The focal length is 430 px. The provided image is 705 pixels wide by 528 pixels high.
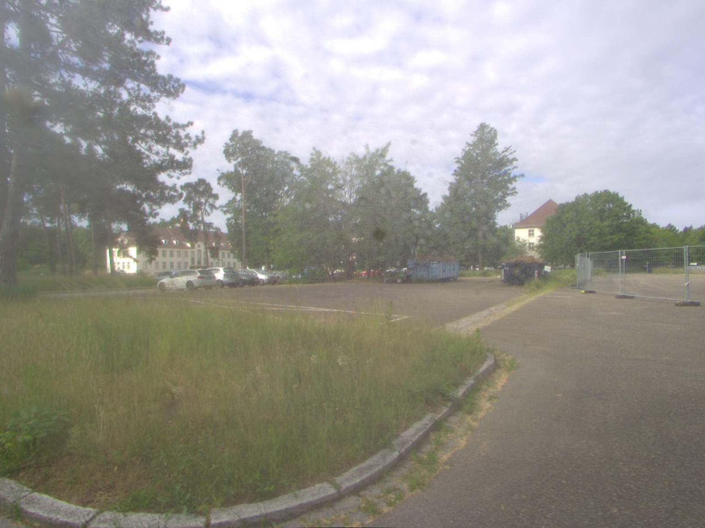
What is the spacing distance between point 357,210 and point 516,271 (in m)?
12.1

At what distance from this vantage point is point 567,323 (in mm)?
11341

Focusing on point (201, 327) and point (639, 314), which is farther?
point (639, 314)

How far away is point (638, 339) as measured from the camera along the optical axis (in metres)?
8.85

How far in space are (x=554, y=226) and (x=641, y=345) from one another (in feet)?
226

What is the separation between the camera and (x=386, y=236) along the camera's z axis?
116 ft

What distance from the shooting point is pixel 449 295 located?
68.5 feet

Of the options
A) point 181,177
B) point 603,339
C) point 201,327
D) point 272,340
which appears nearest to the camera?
point 272,340

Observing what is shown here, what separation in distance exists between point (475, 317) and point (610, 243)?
8056 cm

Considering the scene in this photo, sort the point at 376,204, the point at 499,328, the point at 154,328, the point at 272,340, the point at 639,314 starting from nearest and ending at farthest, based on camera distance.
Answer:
the point at 272,340 → the point at 154,328 → the point at 499,328 → the point at 639,314 → the point at 376,204

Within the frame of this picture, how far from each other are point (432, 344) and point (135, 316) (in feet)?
15.3

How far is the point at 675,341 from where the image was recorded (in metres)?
8.48

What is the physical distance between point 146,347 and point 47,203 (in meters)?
74.0

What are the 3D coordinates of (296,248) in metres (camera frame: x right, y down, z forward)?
(-4.95, -1.31, 38.08)

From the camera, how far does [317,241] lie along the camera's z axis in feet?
108

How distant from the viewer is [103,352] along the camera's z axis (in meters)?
5.80

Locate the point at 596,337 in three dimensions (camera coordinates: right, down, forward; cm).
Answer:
(508, 147, 908)

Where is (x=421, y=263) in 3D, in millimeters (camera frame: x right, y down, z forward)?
(5297, -50, 33313)

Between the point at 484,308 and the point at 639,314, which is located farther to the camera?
the point at 484,308

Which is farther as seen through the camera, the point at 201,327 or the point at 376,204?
the point at 376,204

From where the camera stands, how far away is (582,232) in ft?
230

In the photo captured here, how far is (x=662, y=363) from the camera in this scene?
6.66m

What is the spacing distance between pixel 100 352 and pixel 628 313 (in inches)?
552
